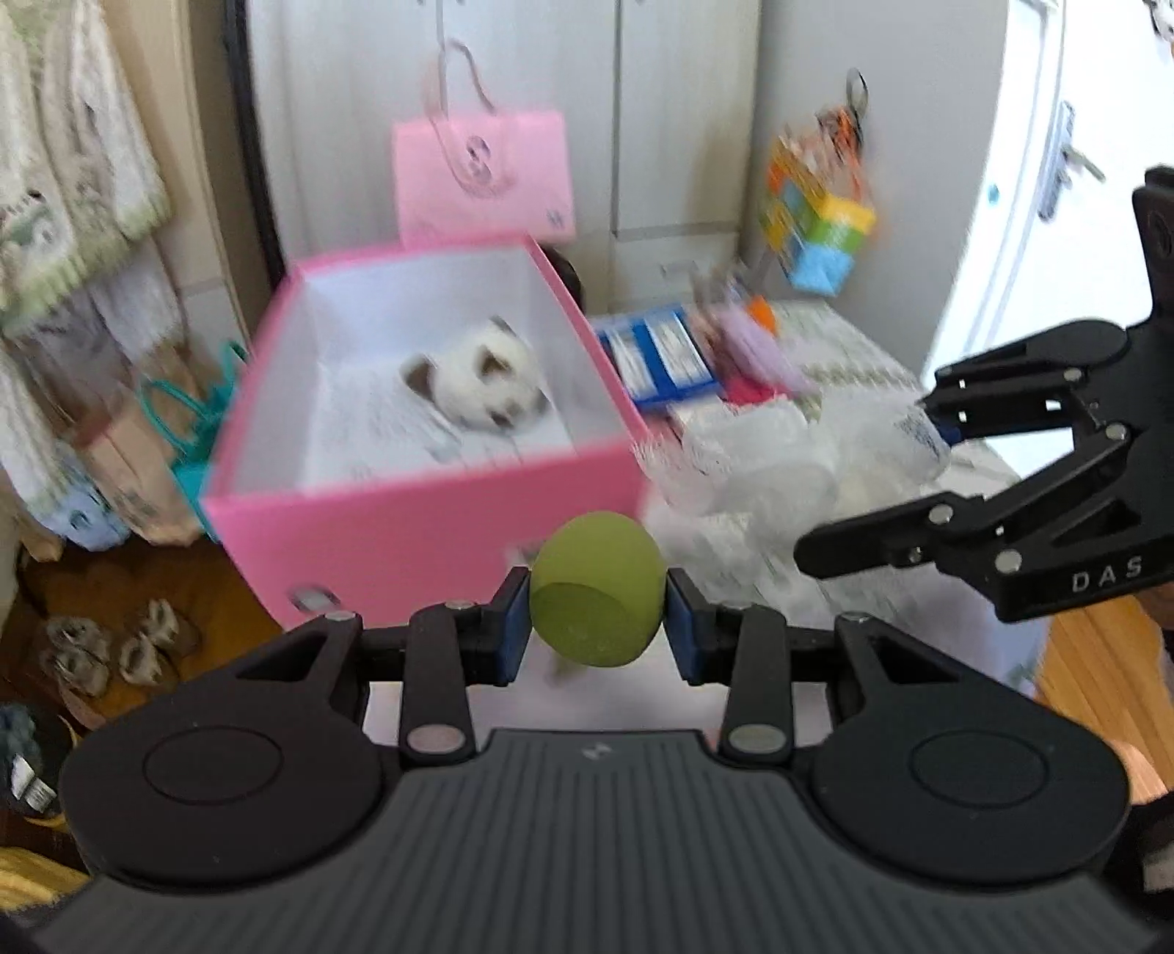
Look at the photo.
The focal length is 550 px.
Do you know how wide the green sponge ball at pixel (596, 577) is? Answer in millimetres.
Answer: 33 mm
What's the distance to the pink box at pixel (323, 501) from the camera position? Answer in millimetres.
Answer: 205 mm
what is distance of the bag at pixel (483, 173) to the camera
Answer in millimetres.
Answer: 868 mm
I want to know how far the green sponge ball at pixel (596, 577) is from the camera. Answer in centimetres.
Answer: 13.0 cm
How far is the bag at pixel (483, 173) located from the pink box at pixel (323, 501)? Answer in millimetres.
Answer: 844 mm
